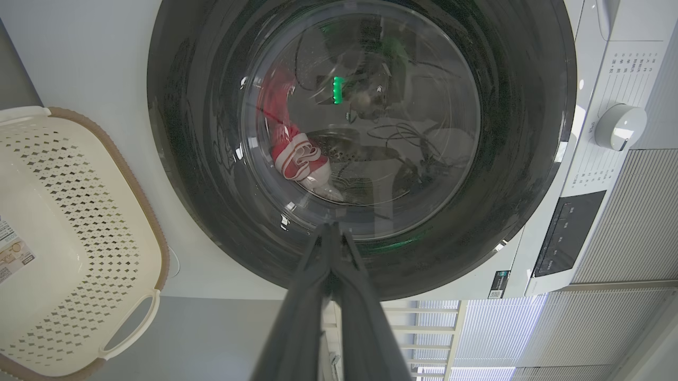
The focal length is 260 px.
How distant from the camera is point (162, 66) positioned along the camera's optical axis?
262mm

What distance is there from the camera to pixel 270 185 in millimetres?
367

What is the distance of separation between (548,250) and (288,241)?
0.38 meters

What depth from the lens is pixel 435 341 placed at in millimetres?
1574

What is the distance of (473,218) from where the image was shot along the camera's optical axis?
322 mm

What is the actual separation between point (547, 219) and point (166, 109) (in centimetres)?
49.6

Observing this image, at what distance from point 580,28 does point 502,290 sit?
1.202 ft

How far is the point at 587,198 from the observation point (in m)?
0.33

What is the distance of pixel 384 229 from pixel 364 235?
3.0 cm

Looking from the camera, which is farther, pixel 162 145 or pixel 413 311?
pixel 413 311

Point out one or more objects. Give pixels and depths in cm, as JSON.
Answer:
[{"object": "white knob", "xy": [617, 127], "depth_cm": 27.9}]

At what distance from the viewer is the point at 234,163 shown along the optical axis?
32.5 cm

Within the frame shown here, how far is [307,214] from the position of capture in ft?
1.26

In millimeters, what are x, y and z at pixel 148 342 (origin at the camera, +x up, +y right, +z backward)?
(-327, -388, -515)

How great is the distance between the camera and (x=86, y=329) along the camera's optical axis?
31.9cm

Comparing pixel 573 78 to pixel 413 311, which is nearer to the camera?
pixel 573 78

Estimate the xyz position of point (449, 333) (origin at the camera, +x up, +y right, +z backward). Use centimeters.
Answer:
(-87.3, 65.8, -149.1)
